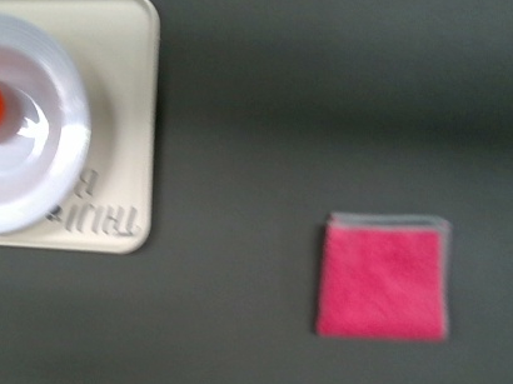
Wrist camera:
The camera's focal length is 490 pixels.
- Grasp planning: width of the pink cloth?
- About 11.6 centimeters.
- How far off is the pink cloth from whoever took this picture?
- Estimated at 46.6 centimeters.
